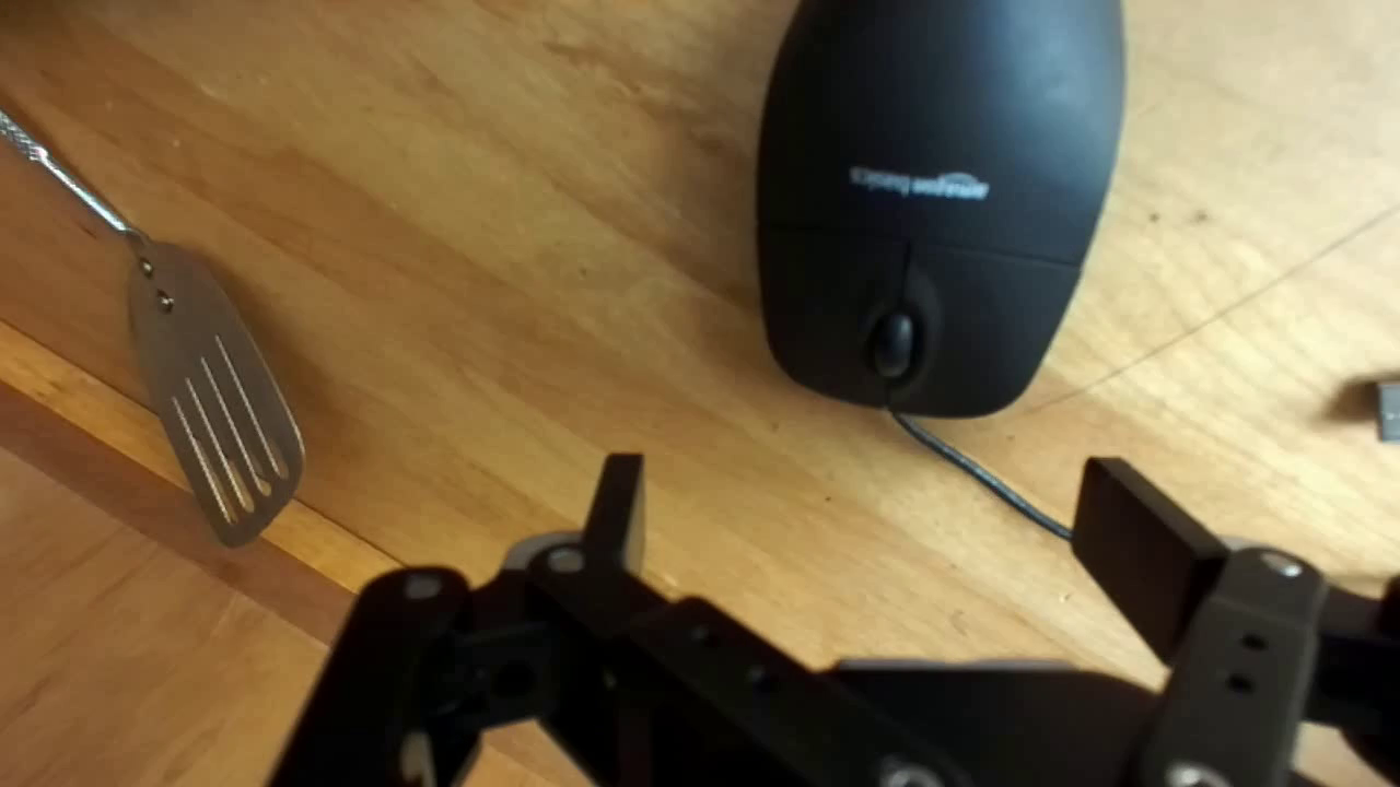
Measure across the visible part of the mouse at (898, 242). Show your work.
Real size ≈ 5.7 cm
Endpoints: (756, 224), (1083, 267)
Size in pixels = √((1083 − 756)² + (267 − 224)²) = 330 px
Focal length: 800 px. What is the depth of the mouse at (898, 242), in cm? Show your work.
Depth = focal length × real size ÷ size in pixels = 800 × 5.7 ÷ 330 = 13.8 cm
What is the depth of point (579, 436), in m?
0.228
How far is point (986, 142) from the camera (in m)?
0.125
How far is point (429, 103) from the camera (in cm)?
18.8
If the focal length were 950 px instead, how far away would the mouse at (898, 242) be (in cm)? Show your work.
Depth = focal length × real size ÷ size in pixels = 950 × 5.7 ÷ 330 = 16.4 cm
